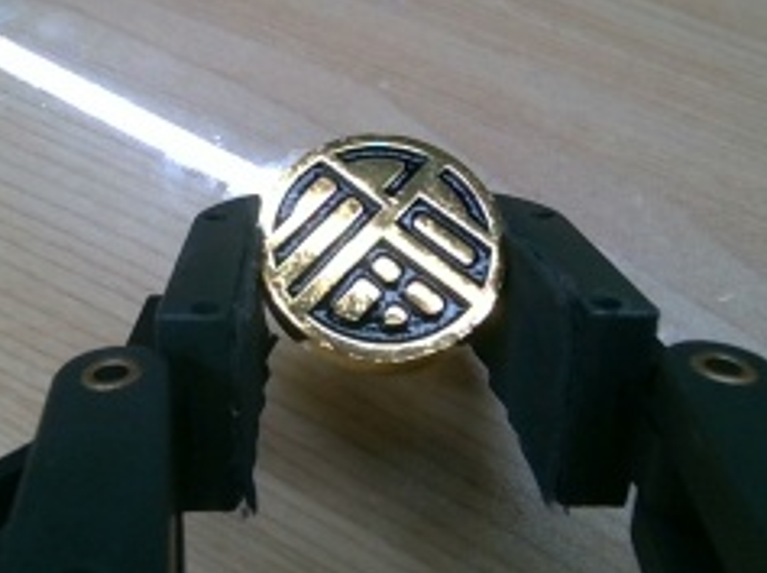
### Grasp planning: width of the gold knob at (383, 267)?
Close to 2.6 centimetres.

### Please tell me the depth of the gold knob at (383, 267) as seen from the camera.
Its depth is about 7.7 centimetres.

